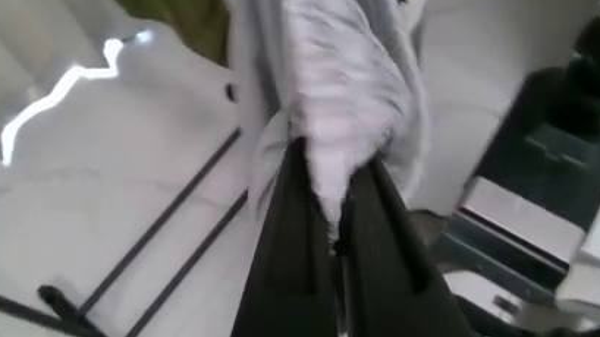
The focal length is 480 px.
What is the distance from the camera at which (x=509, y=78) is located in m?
1.284

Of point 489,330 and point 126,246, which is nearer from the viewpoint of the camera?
point 489,330

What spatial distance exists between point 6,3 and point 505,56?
1.345 m

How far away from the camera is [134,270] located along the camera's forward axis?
1151mm

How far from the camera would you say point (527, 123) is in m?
0.629

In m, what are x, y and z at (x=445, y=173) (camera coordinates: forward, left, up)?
(1.170, -0.353, -0.012)

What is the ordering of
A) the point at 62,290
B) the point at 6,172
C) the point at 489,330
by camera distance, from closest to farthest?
the point at 489,330, the point at 62,290, the point at 6,172

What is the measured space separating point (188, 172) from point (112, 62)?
0.519 meters

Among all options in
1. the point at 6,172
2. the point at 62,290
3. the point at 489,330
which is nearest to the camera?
the point at 489,330

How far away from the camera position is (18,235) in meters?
1.245

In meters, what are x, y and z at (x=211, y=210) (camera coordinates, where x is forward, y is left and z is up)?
(1.206, 0.223, -0.106)

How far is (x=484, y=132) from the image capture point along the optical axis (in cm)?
121.1

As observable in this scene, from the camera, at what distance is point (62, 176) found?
1.320 meters

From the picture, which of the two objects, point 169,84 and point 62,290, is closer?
point 62,290

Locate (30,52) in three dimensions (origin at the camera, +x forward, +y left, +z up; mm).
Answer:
(1321, 771, 333)

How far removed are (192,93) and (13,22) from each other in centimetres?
51.1

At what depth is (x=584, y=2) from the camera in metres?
1.382

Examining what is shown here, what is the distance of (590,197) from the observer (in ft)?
1.888

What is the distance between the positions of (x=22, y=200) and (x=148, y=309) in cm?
52.7

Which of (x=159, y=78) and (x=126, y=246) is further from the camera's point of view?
(x=159, y=78)

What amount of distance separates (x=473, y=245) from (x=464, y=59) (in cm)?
89.9

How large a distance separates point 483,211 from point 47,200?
1159 mm

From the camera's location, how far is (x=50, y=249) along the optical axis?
1211 millimetres
